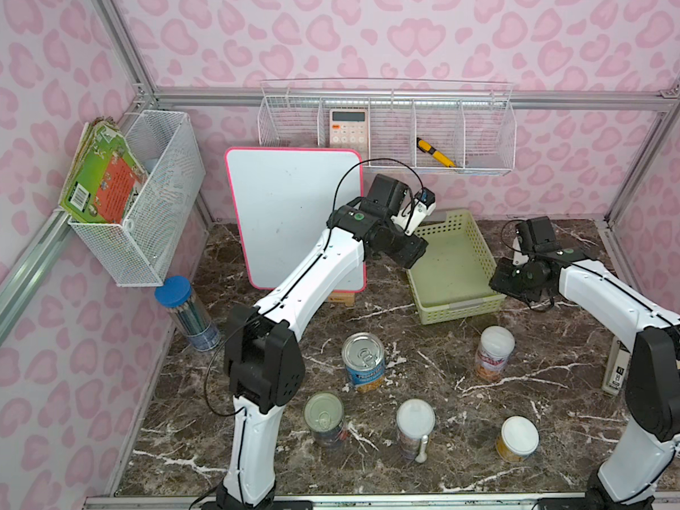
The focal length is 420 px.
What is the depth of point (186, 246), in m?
1.180
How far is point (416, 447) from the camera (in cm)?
76.0
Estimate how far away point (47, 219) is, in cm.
69.3
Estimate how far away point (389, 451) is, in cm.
83.4
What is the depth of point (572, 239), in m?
1.190
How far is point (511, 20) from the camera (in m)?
0.870
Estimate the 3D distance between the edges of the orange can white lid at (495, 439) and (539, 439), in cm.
8.0
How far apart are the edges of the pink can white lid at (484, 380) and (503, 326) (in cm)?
13.5
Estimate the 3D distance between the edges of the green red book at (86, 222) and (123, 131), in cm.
17.7
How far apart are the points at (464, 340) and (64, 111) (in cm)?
90.1
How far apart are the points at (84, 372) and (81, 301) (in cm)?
13.5
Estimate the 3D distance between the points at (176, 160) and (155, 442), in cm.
59.9
